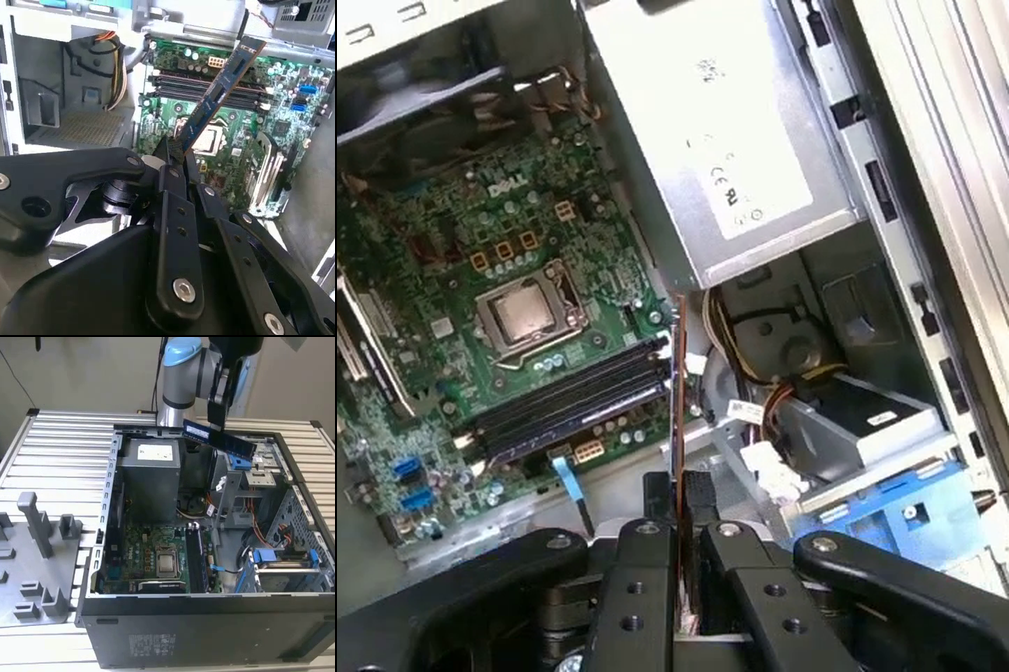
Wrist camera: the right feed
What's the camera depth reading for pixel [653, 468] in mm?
From the viewpoint of this photo, pixel [653, 468] is 411 millimetres away.

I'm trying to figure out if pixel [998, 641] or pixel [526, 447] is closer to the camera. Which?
Of pixel [526, 447] and pixel [998, 641], the one nearer the lens is pixel [998, 641].

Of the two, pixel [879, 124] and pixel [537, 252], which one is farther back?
Looking at pixel [879, 124] and pixel [537, 252], the one further back is pixel [537, 252].

